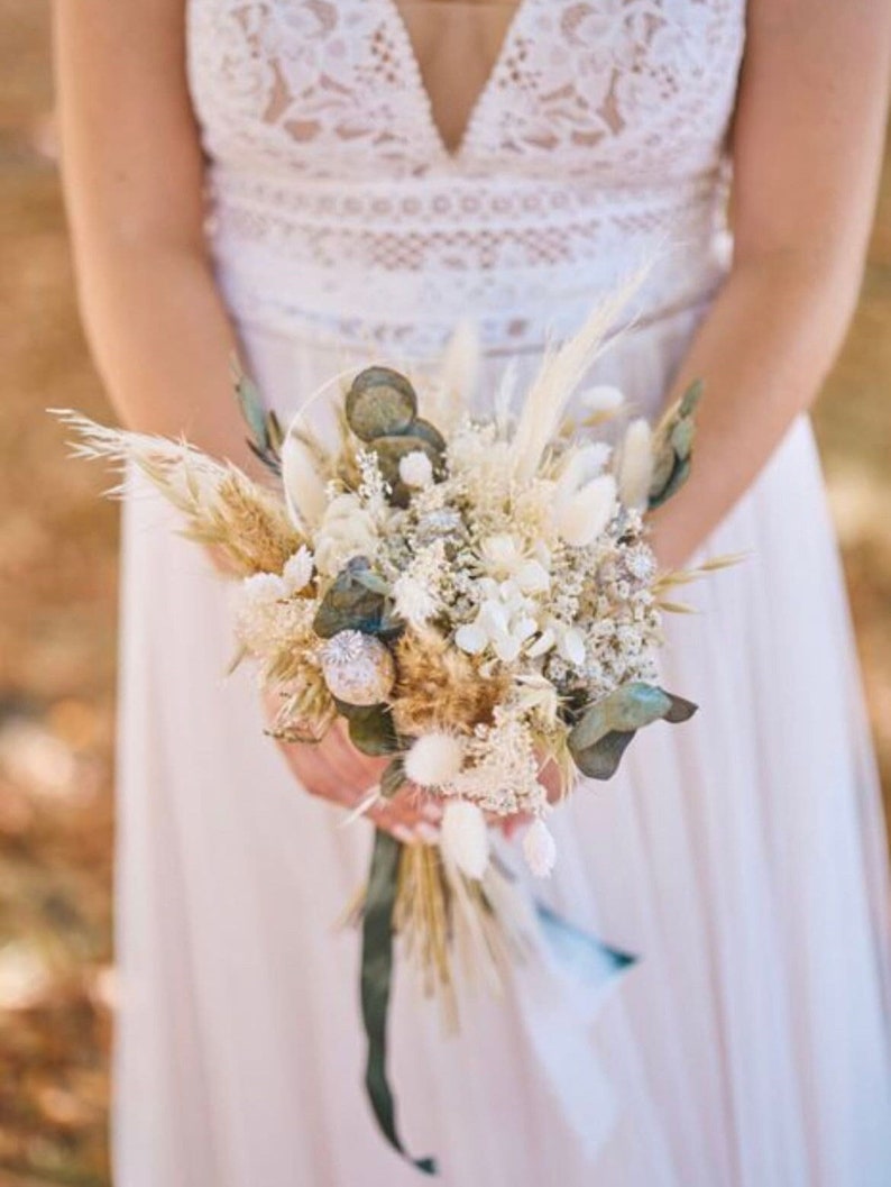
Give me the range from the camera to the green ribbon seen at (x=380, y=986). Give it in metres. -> It's about 1.299 m away.
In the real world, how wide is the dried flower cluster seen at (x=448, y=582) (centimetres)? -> 28.6 cm
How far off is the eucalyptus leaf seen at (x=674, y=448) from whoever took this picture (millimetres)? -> Roughly 1127 mm.
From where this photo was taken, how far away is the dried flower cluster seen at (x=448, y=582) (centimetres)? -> The dried flower cluster seen at (x=448, y=582) sits about 104.1 cm away.
